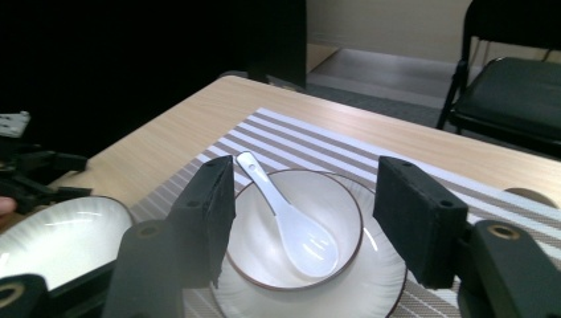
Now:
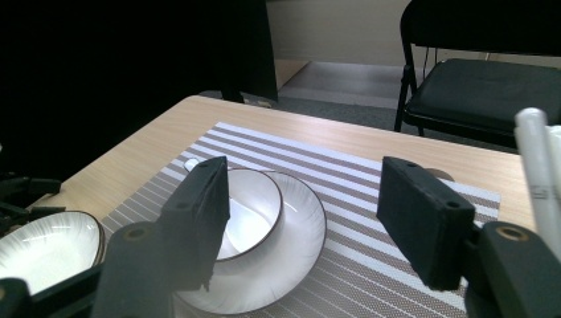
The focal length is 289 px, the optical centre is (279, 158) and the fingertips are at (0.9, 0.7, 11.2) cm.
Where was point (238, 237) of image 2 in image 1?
[299, 255]
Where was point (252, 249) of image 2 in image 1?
[329, 280]
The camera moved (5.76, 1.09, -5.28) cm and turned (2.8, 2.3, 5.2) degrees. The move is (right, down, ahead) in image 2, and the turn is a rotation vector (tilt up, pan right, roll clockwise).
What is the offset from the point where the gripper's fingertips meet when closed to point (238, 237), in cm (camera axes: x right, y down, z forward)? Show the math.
Match in image 1: (299, 255)
Lens distortion: small
With the camera's turn undone = (299, 255) rotated by (-2.8, -2.3, -5.2) degrees = (297, 269)
Shift in x = 297 - 238 = 59 px
Pixels from centre = 297 - 279 = 18 px
Depth = (focal length * move right - pixels from centre * move ahead) / shift = (289 * 5.76 - 18 * (-5.28)) / 59 = (1664.64 - (-95.04)) / 59 = 1759.68 / 59 = 29.8 cm
Right of the camera ~ -4.3 cm
Down from the camera ~ 8.3 cm
Offset = (right, down, depth) - fingertips = (-4.3, 8.3, 29.8) - (0.9, 0.7, 11.2) = (-5.2, 7.6, 18.6) cm
If I closed now, would that point be between the fingertips? no
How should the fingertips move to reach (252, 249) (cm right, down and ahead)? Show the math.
Match in image 1: (329, 280)
Lens distortion: small
With the camera's turn undone = (329, 280) rotated by (-2.8, -2.3, -5.2) degrees = (330, 291)
Shift in x = 330 - 252 = 78 px
Pixels from centre = 330 - 279 = 51 px
Depth = (focal length * move right - pixels from centre * move ahead) / shift = (289 * 5.76 - 51 * (-5.28)) / 78 = (1664.64 - (-269.28)) / 78 = 1933.92 / 78 = 24.8 cm
Right of the camera ~ -2.4 cm
Down from the camera ~ 7.9 cm
Offset = (right, down, depth) - fingertips = (-2.4, 7.9, 24.8) - (0.9, 0.7, 11.2) = (-3.3, 7.2, 13.6) cm
If I closed now, would that point be between the fingertips? no
